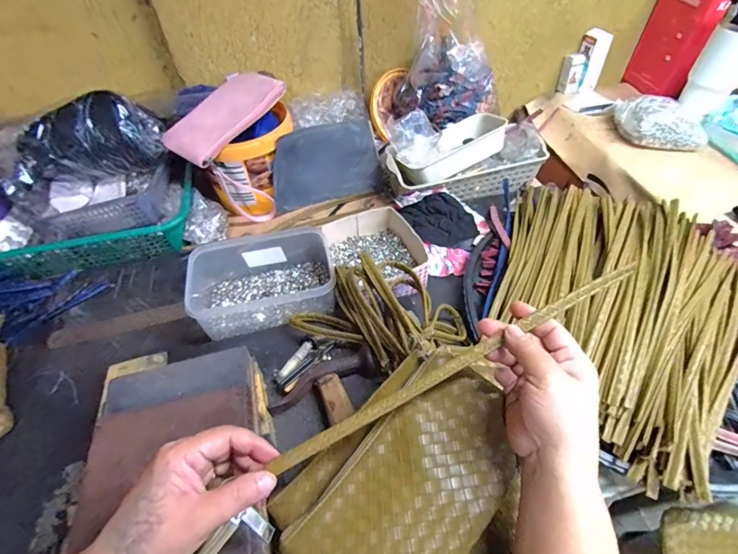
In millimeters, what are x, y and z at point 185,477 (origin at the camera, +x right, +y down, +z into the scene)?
(-116, 127, 245)

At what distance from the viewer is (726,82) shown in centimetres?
74.7

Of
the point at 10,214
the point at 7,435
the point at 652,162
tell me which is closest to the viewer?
the point at 7,435

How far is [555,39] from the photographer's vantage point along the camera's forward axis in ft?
2.830

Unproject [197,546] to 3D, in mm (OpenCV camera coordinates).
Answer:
(-106, 166, 239)

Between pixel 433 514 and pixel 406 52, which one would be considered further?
pixel 406 52

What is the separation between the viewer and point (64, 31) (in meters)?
0.722

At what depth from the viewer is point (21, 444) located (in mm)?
466

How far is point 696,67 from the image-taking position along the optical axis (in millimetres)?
769

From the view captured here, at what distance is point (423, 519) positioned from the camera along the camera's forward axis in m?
0.292

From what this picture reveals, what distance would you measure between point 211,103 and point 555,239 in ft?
1.976

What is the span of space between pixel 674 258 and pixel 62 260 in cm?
90.4

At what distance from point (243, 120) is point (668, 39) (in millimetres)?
901

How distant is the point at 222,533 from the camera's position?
0.247m

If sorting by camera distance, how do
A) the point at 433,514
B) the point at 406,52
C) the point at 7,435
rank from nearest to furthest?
1. the point at 433,514
2. the point at 7,435
3. the point at 406,52

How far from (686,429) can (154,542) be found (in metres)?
0.463

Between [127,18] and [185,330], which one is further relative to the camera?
[127,18]

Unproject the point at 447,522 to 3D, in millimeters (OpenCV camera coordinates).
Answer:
(58, 183, 290)

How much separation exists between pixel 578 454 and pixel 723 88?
0.885 meters

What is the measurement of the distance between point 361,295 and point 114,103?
0.482 m

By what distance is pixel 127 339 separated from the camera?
55.8 cm

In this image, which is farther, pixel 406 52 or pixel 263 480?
pixel 406 52

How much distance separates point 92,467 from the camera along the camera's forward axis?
33.6cm
